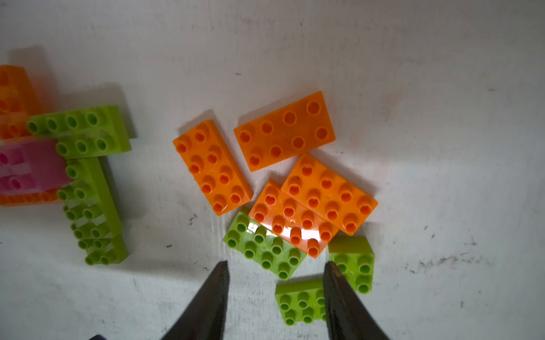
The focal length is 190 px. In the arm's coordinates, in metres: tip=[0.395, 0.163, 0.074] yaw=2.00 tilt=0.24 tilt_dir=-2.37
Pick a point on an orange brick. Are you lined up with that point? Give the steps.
Orange brick: pixel (284, 216)
Where the gripper would land: (280, 221)
Offset right in the image ≈ 0.002 m
Offset up in the image ≈ 0.002 m
Image right, in the arm's axes = (cos(yaw), sin(yaw)) = (cos(2.00), sin(2.00)) = (-0.416, 0.909)
Image up, in the arm's axes = (-sin(yaw), cos(yaw)) = (-0.909, -0.416)
Move = offset right × image right + offset up × image up = 0.002 × (-0.416, 0.909) + 0.002 × (-0.909, -0.416) = (-0.003, 0.001) m
Goal = tip + move = (0.395, 0.163) + (-0.003, 0.001) = (0.392, 0.164) m
Length of the move = √((-0.003)² + 0.001²) = 0.003 m
Lined up (within 0.02 m)? 0.003 < 0.02, so yes
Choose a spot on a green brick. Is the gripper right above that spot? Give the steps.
Green brick: pixel (248, 237)
Where the gripper would land: (280, 221)
Offset right in the image ≈ -0.027 m
Offset up in the image ≈ -0.017 m
Image right, in the arm's axes = (cos(yaw), sin(yaw)) = (cos(2.00), sin(2.00)) = (-0.416, 0.909)
Image up, in the arm's axes = (-sin(yaw), cos(yaw)) = (-0.909, -0.416)
Move = offset right × image right + offset up × image up = -0.027 × (-0.416, 0.909) + (-0.017) × (-0.909, -0.416) = (0.027, -0.017) m
Goal = tip + move = (0.395, 0.163) + (0.027, -0.017) = (0.422, 0.146) m
Length of the move = √(0.027² + (-0.017)²) = 0.032 m
Lined up (within 0.02 m)? 0.032 ≥ 0.02, so no
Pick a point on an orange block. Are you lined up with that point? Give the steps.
Orange block: pixel (290, 131)
Where the gripper would land: (280, 221)
Offset right in the image ≈ 0.005 m
Offset up in the image ≈ 0.064 m
Image right, in the arm's axes = (cos(yaw), sin(yaw)) = (cos(2.00), sin(2.00)) = (-0.416, 0.909)
Image up, in the arm's axes = (-sin(yaw), cos(yaw)) = (-0.909, -0.416)
Move = offset right × image right + offset up × image up = 0.005 × (-0.416, 0.909) + 0.064 × (-0.909, -0.416) = (-0.060, -0.022) m
Goal = tip + move = (0.395, 0.163) + (-0.060, -0.022) = (0.335, 0.141) m
Length of the move = √((-0.060)² + (-0.022)²) = 0.064 m
Lined up (within 0.02 m)? 0.064 ≥ 0.02, so no
